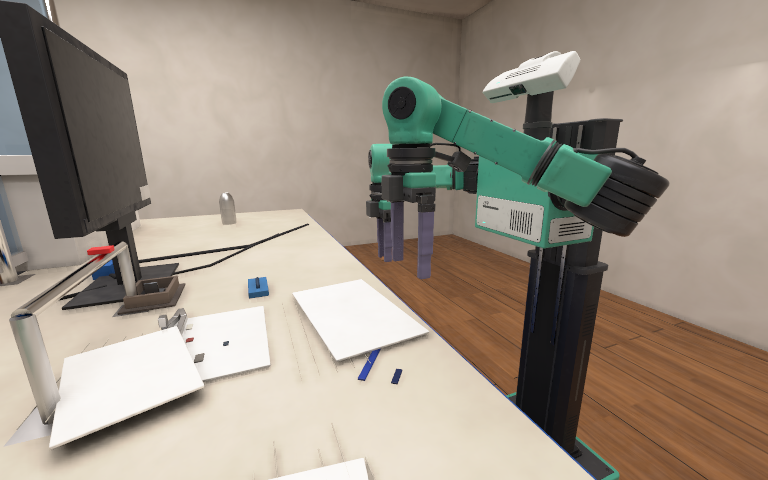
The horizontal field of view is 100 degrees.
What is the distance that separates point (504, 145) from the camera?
1.462ft

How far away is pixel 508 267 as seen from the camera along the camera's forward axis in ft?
11.434

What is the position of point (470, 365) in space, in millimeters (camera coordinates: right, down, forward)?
(181, 263, 683)

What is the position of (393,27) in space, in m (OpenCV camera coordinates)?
(0.115, -2.575, 3.955)

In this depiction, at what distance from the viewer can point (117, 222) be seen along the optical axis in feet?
3.313

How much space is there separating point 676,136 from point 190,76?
4.239 m

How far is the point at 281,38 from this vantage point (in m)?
3.536

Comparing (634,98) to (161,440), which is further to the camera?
(634,98)

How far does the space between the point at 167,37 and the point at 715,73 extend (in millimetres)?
4436

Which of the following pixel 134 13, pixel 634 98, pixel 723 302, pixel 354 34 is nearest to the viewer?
pixel 723 302

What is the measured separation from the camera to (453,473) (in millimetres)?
452

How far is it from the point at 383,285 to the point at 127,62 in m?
3.646

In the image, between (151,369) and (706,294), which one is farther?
(706,294)

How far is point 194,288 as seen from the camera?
1.098 metres

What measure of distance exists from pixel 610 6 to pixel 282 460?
3596 millimetres

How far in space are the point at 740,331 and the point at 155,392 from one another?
307.5cm

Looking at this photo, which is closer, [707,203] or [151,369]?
[151,369]

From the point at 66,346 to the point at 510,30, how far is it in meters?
4.303

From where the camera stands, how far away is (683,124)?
2.233 meters

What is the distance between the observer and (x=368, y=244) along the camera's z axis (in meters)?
4.440

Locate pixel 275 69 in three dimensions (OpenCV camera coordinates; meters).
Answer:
(-1.191, -1.871, 3.582)

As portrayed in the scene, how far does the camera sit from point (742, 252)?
6.651 feet

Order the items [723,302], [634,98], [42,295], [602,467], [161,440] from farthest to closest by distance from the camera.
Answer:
[634,98]
[723,302]
[602,467]
[42,295]
[161,440]
